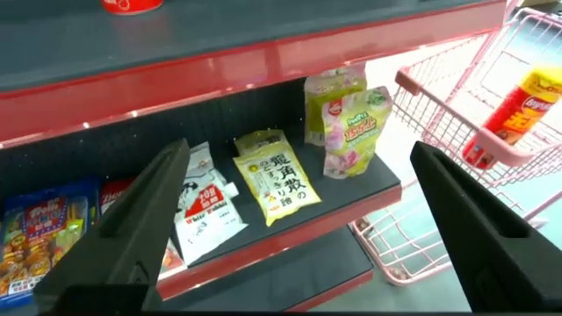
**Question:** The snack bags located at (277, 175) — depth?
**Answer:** 656 millimetres

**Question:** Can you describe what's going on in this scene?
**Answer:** A gripper with two dark jaws is facing dark store-style shelves with red edges, where several colorful packaged goods are on display. To the right is a pink wire shopping cart holding a red and yellow package.

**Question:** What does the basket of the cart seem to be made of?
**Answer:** It seems to be made of pink-coated metal wire.

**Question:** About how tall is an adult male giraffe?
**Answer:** About 5 to 5.5 metres

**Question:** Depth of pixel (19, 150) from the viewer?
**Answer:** 551 millimetres

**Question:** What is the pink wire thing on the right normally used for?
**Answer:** Carrying goods while shopping

